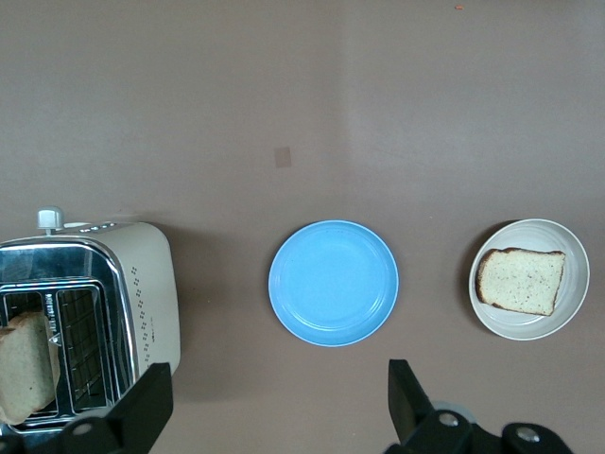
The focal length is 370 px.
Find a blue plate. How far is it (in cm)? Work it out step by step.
Position in the image: (333, 284)
Edges: (268, 283), (399, 283)
Size in pixels = 399 - 268 = 131 px
Real size ≈ 20.0 cm
Distance from the camera = focal length × real size / size in pixels = 370 × 20.0 / 131 = 56.5 cm
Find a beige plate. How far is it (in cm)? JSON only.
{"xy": [528, 325], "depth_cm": 59.3}
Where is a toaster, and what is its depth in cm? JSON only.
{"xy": [133, 293], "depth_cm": 40.3}
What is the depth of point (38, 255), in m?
0.37
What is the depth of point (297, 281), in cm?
56.7
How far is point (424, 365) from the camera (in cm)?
60.5
